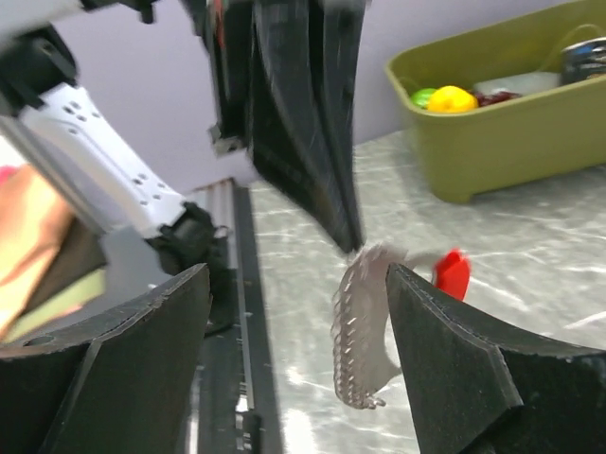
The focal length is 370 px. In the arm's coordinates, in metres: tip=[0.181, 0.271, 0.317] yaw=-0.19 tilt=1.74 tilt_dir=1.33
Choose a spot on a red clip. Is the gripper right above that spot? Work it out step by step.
Red clip: pixel (453, 270)
Where the gripper would land: below the image
Error right in the image ≈ 0.075 m
Error up in the image ≈ 0.057 m
Image right, in the arm's axes = (cos(yaw), sin(yaw)) = (cos(-0.19), sin(-0.19)) = (0.982, -0.189)
Image up, in the arm's axes = (-sin(yaw), cos(yaw)) = (0.189, 0.982)
Move = error right · image right + error up · image up = 0.075 · (0.982, -0.189) + 0.057 · (0.189, 0.982) = (0.084, 0.042) m
Target = tip + move = (0.181, 0.271) + (0.084, 0.042) = (0.265, 0.313) m
Length of the move = √(0.084² + 0.042²) = 0.094 m
Lined up (within 0.02 m)? 0.094 ≥ 0.02, so no
